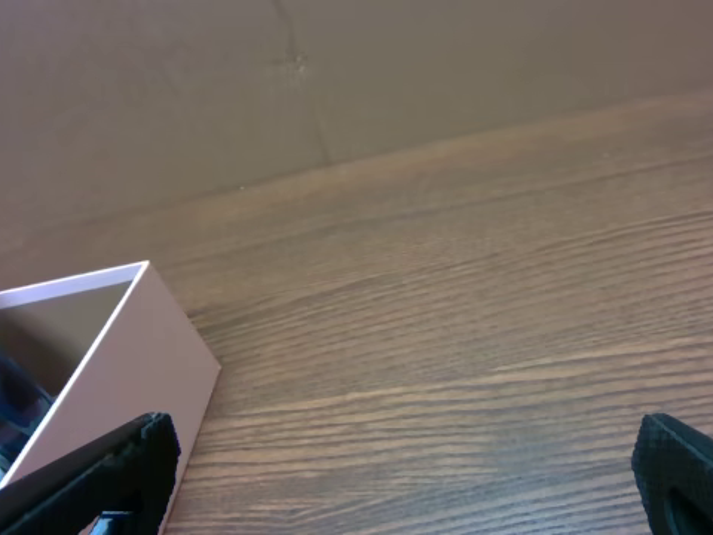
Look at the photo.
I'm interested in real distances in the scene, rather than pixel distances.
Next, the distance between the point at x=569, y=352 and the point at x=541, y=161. 26.8cm
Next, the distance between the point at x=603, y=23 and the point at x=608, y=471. 49.9cm
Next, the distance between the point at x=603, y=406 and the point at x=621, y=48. 46.4cm
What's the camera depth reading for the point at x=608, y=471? 23.0cm
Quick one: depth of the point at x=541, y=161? 49.4cm
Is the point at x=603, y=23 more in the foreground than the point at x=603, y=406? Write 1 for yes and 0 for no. 0
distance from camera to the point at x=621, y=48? 53.1cm
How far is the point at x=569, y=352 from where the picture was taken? 29.3cm
